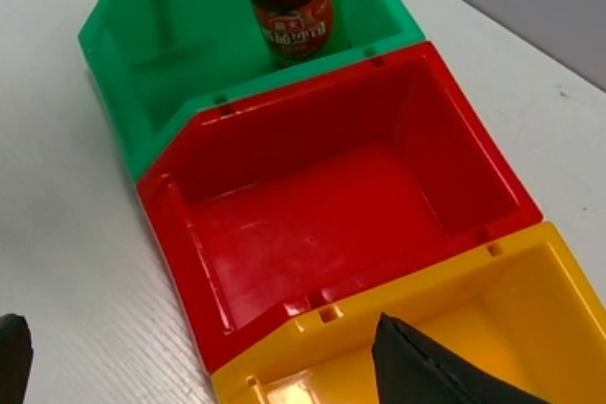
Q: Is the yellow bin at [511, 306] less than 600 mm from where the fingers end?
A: yes
